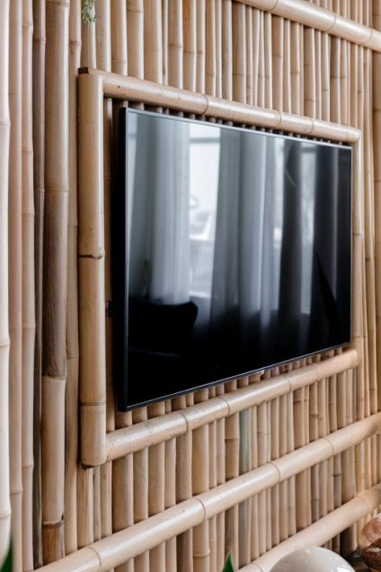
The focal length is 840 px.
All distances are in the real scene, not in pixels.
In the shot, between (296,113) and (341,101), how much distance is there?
278 millimetres

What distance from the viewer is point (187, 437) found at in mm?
2042

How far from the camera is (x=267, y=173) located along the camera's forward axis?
7.27 feet

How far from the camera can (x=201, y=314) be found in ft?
6.55

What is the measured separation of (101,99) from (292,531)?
55.1 inches

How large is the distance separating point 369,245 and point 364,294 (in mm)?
165

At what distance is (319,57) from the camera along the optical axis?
8.20 feet

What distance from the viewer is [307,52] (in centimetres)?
245

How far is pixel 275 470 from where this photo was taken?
2.29m

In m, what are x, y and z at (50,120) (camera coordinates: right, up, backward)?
(-0.27, 0.32, -1.64)

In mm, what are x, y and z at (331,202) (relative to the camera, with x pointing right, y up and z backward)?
(422, 249, -2514)

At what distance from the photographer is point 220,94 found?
82.9 inches

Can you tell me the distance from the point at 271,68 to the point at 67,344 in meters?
1.04

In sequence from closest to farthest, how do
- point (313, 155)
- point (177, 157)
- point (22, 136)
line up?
point (22, 136), point (177, 157), point (313, 155)

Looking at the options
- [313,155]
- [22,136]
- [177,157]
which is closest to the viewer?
[22,136]

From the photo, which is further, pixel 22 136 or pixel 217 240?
pixel 217 240

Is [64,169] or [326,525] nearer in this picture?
[64,169]

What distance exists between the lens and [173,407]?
2.00 meters

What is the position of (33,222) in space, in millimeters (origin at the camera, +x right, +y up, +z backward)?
(-296, 120, -1606)

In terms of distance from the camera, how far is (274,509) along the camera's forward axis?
2.37 meters

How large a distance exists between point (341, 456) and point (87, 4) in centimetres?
164

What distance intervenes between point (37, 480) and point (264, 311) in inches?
32.2

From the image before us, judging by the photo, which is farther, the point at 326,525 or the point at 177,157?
the point at 326,525
